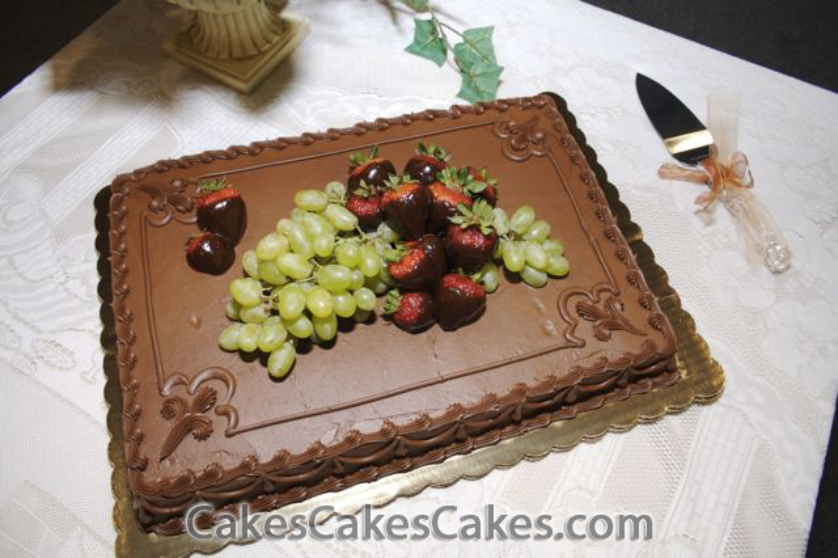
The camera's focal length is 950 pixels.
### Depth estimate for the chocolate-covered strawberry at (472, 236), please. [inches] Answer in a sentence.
The camera sees the chocolate-covered strawberry at (472, 236) at a depth of 28.5 inches.

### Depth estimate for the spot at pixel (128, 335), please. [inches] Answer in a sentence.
The camera sees the spot at pixel (128, 335) at a depth of 29.0 inches.

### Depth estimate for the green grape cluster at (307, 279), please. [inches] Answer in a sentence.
The camera sees the green grape cluster at (307, 279) at a depth of 28.6 inches.

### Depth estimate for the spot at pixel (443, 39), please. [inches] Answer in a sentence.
The camera sees the spot at pixel (443, 39) at a depth of 38.8 inches.

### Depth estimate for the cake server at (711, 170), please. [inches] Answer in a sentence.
The camera sees the cake server at (711, 170) at a depth of 34.9 inches.

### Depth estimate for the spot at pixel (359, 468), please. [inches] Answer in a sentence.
The camera sees the spot at pixel (359, 468) at a depth of 28.7 inches.

